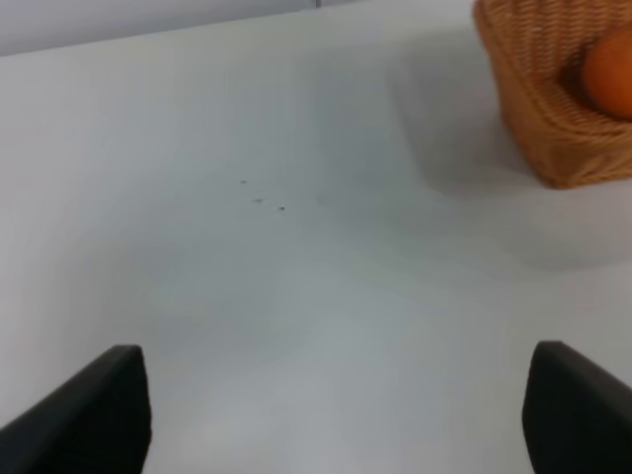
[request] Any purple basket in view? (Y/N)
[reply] N
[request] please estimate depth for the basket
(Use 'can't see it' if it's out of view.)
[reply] about 417mm
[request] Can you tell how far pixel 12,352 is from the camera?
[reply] about 442mm
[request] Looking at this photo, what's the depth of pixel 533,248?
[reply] about 459mm
